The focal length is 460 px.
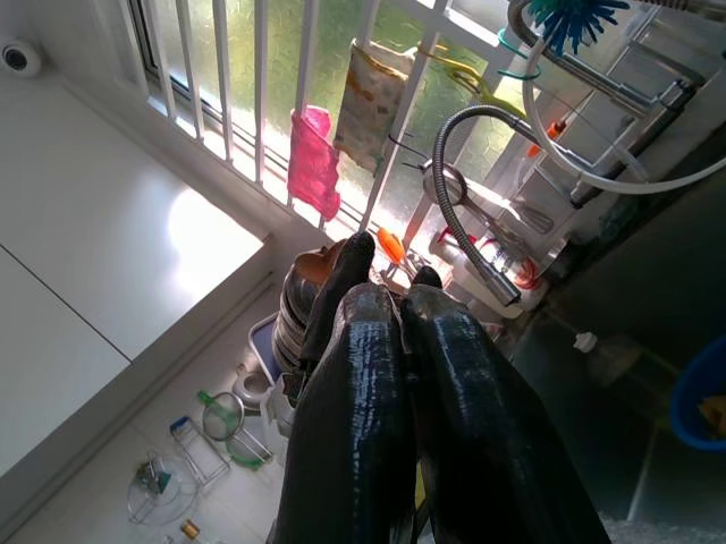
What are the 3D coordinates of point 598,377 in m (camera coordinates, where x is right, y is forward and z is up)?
(0.332, 0.627, -0.158)

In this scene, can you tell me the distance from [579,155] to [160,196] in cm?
105.0

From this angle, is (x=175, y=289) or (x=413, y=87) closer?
(x=413, y=87)

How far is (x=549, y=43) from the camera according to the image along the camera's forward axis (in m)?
0.340

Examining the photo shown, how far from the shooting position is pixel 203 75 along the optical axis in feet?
3.626

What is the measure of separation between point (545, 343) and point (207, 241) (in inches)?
34.03

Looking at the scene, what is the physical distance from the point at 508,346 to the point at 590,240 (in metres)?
0.205

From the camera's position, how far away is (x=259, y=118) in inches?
39.10

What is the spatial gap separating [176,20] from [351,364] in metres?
1.216

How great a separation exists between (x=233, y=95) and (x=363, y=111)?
0.458 m

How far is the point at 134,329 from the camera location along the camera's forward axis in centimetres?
103.6

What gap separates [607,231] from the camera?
1.828 feet

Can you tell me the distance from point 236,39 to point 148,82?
0.392 meters

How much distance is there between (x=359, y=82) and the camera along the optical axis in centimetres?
73.5

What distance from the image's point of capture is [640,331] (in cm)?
60.3

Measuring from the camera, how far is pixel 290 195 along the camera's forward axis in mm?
1050

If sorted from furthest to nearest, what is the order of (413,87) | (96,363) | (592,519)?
(96,363), (413,87), (592,519)

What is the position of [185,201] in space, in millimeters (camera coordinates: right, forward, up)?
(-477, 1221, 175)

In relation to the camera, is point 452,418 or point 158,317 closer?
point 452,418

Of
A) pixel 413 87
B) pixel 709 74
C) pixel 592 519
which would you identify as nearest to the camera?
pixel 592 519

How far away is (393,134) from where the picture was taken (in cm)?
76.4

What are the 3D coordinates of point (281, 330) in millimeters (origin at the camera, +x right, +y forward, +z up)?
(-187, 1061, -152)

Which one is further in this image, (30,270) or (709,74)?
(30,270)
